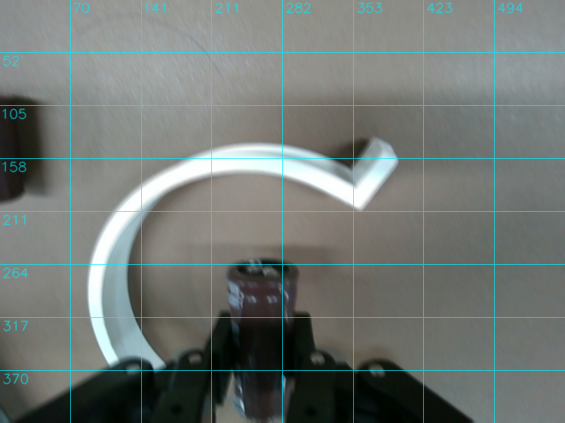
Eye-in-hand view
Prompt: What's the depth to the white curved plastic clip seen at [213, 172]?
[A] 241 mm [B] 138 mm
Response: [B]

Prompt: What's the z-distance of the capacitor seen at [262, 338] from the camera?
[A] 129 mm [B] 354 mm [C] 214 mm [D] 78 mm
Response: [A]

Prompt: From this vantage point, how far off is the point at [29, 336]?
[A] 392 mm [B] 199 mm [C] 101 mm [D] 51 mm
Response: [B]

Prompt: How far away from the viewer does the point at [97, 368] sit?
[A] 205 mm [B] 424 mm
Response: [A]

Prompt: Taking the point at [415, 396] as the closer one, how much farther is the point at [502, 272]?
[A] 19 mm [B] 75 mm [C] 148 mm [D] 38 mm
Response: [B]

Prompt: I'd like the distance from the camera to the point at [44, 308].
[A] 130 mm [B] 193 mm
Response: [B]

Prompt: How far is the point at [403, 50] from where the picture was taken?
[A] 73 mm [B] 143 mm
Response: [B]

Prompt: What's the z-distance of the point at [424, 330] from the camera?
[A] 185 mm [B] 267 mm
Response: [A]

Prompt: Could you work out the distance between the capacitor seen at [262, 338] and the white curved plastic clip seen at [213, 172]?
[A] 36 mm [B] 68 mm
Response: [B]

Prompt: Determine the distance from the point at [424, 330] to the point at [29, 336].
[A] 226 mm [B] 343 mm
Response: [A]

